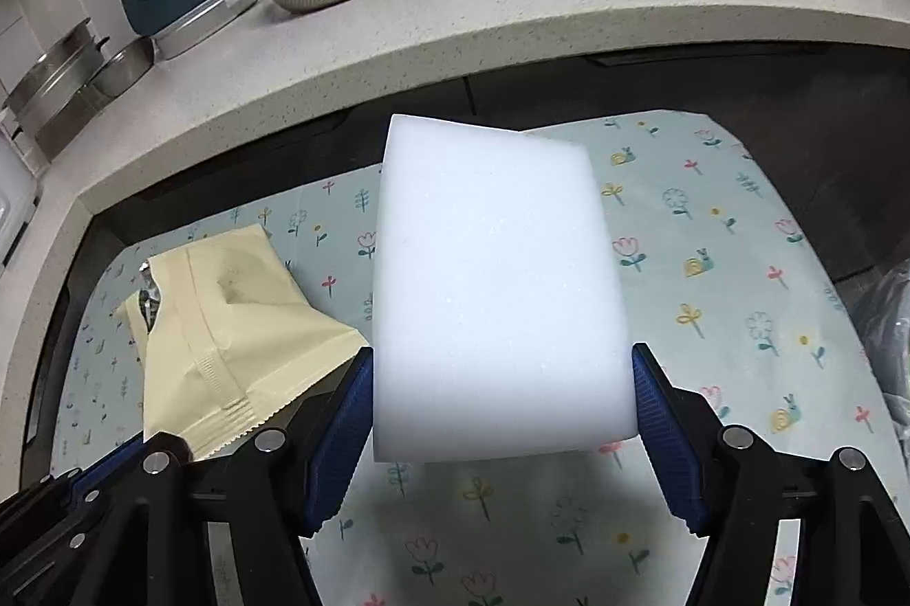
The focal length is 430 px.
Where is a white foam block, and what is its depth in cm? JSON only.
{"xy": [503, 348], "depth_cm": 10.3}
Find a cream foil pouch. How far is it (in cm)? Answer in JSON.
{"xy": [235, 342], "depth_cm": 13.8}
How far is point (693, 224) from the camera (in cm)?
23.9
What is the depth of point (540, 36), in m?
0.311
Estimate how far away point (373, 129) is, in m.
0.360
